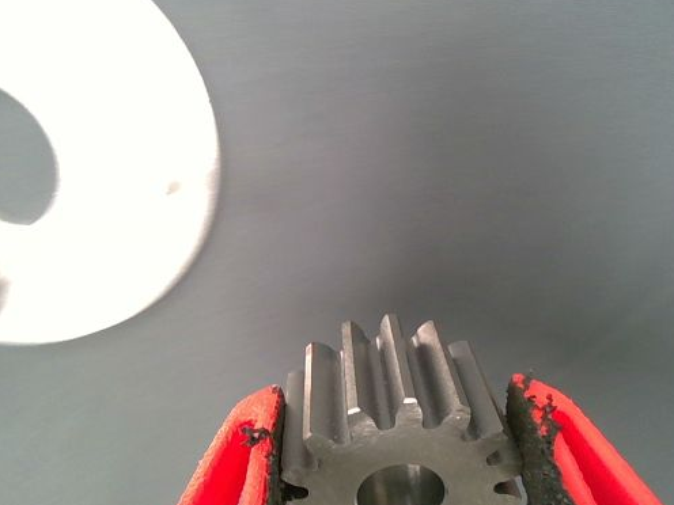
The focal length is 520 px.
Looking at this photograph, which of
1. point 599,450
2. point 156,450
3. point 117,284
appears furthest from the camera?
point 156,450

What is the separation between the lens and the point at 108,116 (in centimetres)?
16.9

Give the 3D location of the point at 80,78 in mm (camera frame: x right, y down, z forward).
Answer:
(-80, -55, 165)

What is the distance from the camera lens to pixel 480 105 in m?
0.17

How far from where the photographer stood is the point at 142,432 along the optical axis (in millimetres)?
222

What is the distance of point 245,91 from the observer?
0.567 feet

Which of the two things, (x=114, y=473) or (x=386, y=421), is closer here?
(x=386, y=421)

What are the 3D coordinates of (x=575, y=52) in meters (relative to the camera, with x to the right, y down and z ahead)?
(0.078, -0.066, 0.168)

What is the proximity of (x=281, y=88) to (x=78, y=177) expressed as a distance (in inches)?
2.92

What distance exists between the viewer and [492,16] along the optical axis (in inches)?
6.50

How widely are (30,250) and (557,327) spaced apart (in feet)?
0.65

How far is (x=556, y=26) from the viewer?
0.17 metres

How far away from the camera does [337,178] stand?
184 mm

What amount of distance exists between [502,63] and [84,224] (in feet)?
0.50

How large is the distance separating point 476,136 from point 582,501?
0.437ft

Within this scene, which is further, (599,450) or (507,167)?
(507,167)

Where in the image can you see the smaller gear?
(392, 474)

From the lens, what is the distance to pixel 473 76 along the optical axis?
0.17 m
